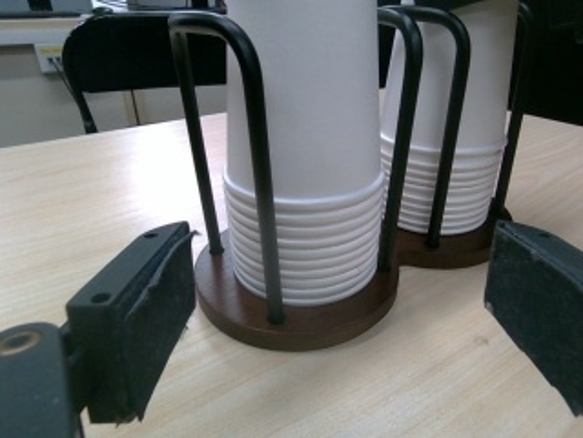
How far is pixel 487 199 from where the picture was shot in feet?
0.752

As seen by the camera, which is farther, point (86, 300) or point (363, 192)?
point (363, 192)

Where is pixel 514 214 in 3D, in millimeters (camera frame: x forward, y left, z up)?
(275, -159, 3)

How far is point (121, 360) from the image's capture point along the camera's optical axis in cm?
6.7

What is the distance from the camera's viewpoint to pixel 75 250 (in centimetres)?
24.7

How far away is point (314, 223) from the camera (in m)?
0.161

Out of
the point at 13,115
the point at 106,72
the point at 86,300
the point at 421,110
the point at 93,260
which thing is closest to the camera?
the point at 86,300

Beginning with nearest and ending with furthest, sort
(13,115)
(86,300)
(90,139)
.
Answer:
1. (86,300)
2. (90,139)
3. (13,115)

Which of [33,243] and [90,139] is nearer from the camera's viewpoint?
[33,243]

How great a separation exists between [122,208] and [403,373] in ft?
0.749

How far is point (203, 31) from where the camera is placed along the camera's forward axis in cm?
13.1

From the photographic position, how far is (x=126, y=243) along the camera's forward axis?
25.3 cm

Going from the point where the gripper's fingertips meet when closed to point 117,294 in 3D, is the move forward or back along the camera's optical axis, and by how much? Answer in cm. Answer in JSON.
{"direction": "back", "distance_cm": 4.5}

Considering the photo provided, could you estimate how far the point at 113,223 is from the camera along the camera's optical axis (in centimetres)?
27.7

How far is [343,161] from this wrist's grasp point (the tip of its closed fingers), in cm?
5.3

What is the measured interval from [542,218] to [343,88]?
0.677 ft

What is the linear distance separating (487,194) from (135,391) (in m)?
0.215

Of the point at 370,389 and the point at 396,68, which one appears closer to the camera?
the point at 370,389

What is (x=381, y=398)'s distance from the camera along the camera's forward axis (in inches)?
5.96

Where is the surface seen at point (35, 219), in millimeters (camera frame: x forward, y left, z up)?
(283, 181, -1)

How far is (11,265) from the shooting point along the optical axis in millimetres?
235

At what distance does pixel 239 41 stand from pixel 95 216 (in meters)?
0.213

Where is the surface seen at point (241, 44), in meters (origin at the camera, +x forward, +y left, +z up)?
(0.122, 0.015, 0.054)

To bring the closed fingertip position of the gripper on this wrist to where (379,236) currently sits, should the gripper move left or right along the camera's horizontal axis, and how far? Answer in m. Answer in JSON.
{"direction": "right", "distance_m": 0.032}

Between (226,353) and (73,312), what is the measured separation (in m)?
0.116

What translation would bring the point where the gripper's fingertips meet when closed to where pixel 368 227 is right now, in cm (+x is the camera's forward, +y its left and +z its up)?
(6.3, -2.2, 0.4)

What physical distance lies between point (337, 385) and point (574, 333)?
0.348ft
